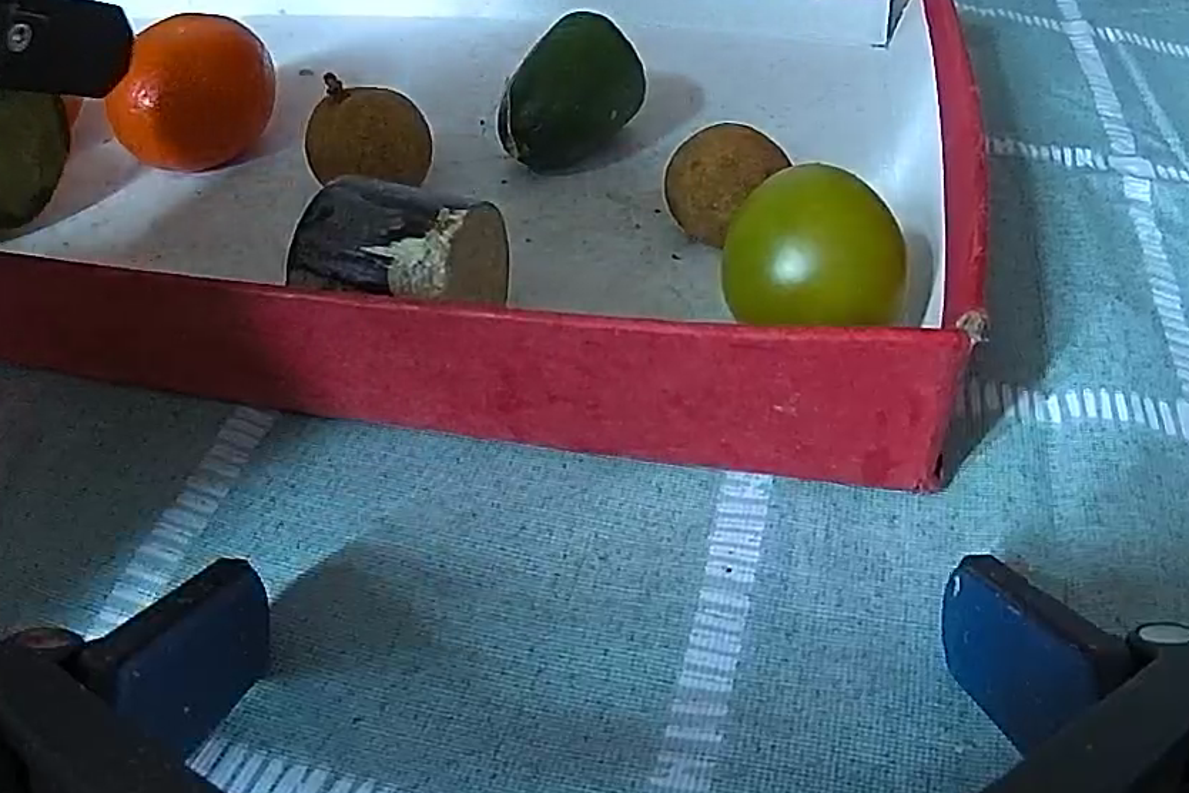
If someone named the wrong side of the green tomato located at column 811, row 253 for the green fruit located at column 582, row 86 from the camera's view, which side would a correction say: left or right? Left
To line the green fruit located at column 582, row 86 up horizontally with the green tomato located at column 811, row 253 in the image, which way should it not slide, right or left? Left
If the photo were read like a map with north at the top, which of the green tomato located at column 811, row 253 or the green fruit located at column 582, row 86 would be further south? The green tomato
